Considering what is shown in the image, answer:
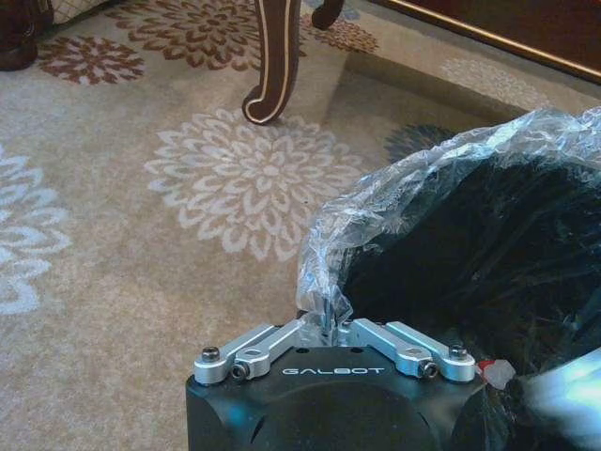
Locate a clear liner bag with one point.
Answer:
(393, 202)

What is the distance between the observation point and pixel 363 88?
1093 mm

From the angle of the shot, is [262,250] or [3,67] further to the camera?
[3,67]

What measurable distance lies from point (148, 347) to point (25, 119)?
51.5 centimetres

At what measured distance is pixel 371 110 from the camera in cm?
101.9

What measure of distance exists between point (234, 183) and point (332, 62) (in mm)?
678

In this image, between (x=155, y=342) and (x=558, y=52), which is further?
(x=558, y=52)

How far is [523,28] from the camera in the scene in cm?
59.8

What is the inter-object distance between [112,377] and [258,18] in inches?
25.36

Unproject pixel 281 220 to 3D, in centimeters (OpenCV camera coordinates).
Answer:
(-4.0, -2.0, 66.8)

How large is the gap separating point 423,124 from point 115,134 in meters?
0.78

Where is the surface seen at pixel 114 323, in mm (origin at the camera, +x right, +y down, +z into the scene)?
(-246, 119, 479)

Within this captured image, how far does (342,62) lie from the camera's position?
118.2 centimetres

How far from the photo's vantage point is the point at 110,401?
0.42 metres

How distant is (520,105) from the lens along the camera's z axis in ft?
4.31

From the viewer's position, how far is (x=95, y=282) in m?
0.51

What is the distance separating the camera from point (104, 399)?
1.379 feet
